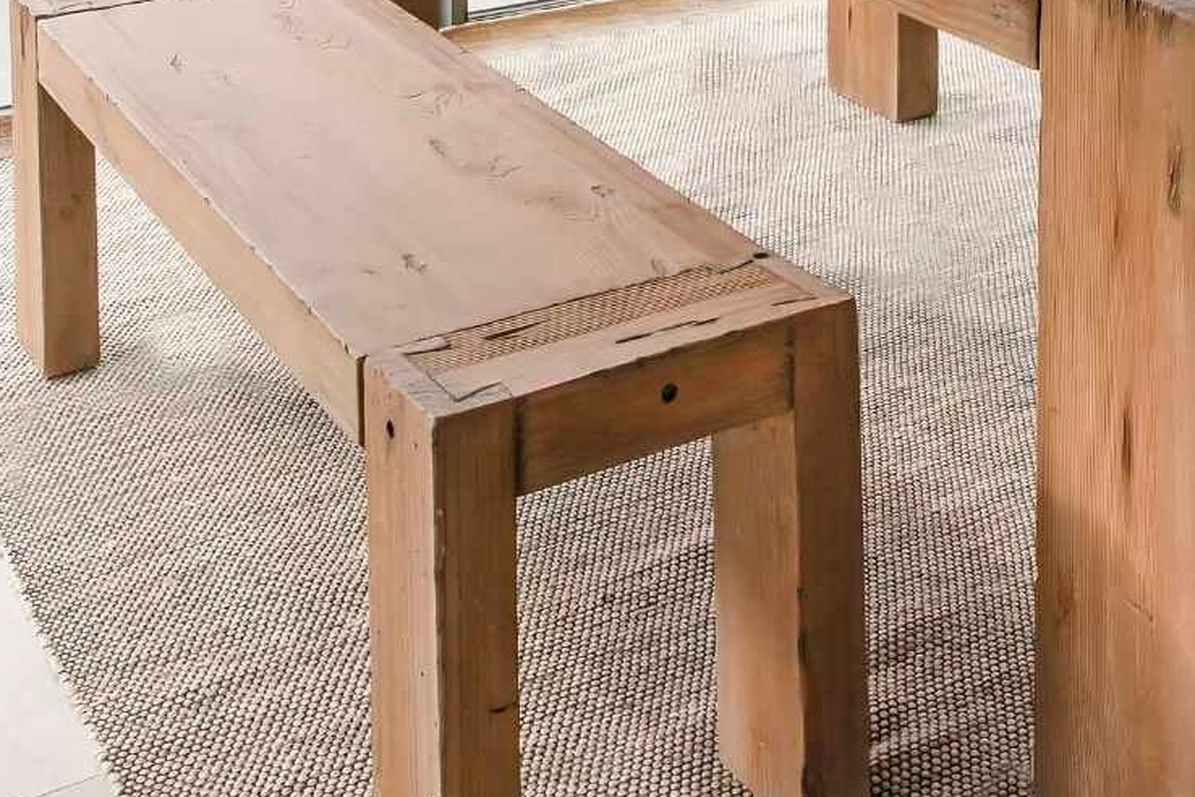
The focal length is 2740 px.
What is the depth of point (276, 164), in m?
2.79
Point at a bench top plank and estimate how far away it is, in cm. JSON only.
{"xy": [381, 161], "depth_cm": 278.5}
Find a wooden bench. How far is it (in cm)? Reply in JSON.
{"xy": [465, 376], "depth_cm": 238.6}
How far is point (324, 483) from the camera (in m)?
3.26
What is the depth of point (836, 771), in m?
2.63
